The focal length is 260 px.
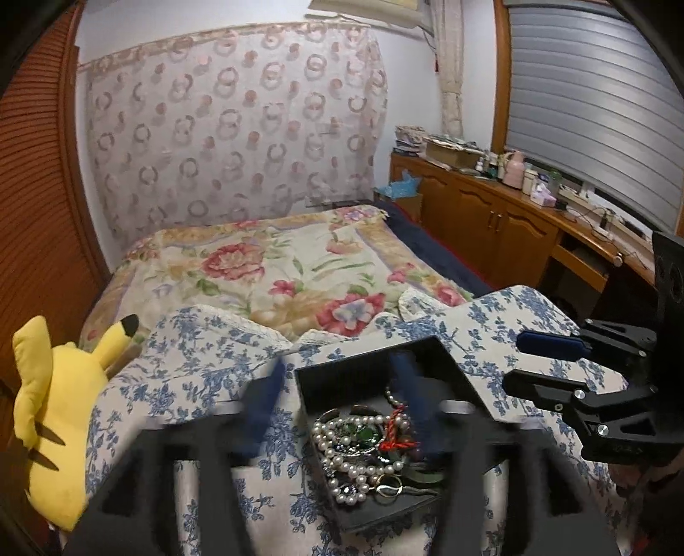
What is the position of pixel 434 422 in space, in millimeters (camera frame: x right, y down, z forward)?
(30, 43, 75)

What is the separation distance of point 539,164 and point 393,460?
6.336ft

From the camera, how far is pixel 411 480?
15.7 cm

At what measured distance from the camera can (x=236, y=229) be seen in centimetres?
118.4

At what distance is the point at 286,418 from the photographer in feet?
0.706

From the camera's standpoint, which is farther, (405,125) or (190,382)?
(405,125)

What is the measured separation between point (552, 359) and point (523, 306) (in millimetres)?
110

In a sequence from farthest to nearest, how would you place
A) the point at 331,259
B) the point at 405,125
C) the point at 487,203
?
the point at 405,125
the point at 487,203
the point at 331,259

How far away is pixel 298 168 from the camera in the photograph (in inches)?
71.49

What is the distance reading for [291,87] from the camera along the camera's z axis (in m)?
1.429

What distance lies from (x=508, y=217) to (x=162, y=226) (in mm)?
2299

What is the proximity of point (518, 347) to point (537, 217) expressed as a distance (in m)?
1.272

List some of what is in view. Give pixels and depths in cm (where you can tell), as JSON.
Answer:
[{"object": "black jewelry box", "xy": [342, 372], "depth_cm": 20.7}, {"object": "wooden cabinet", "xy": [488, 223], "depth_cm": 132.0}, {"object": "ring-patterned curtain", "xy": [235, 141]}, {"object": "pearl necklace", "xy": [338, 458]}, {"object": "yellow plush toy", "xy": [56, 419]}, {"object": "shuttered window", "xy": [599, 107]}]

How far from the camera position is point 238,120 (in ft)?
4.720

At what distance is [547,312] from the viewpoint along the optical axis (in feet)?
1.092

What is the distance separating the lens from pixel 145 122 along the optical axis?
3.701 ft

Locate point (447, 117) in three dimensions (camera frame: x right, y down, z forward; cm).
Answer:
(83.4, -136.6, 162.8)

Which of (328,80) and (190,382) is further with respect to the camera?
(328,80)
